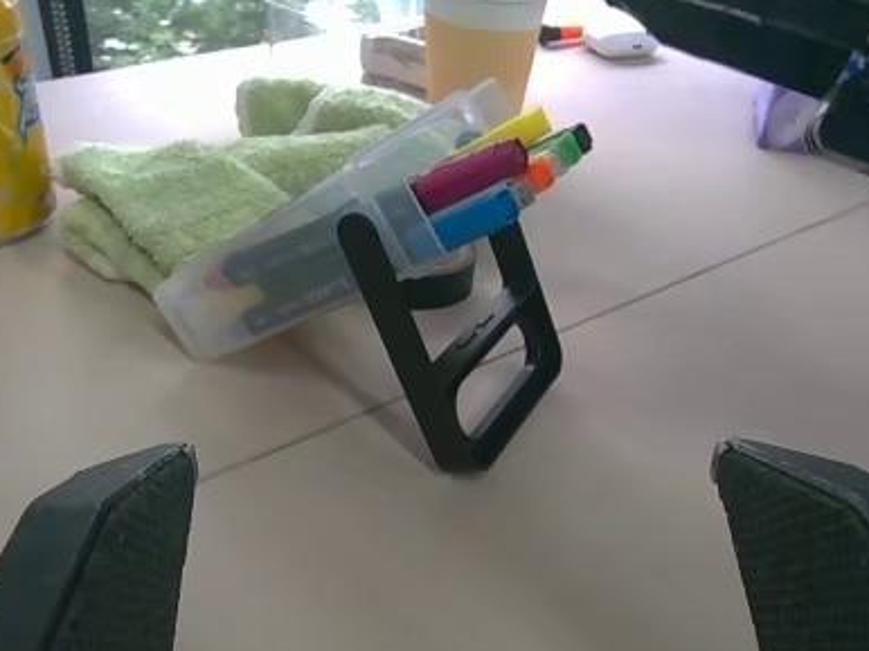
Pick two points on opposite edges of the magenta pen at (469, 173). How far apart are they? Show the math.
Real size ≈ 3.3 cm
Edge pixels: (416, 198), (525, 149)
Size in the image = √((525 - 416)² + (198 - 149)²) = 120 px
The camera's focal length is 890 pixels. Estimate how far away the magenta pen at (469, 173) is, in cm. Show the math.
Distance from the camera = focal length · real size / size in the image = 890 · 3.3 / 120 = 24.5 cm
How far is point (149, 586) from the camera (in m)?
0.082
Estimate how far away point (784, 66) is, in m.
0.169
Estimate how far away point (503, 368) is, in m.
0.329
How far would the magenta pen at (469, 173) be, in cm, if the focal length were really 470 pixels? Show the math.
Distance from the camera = focal length · real size / size in the image = 470 · 3.3 / 120 = 12.9 cm
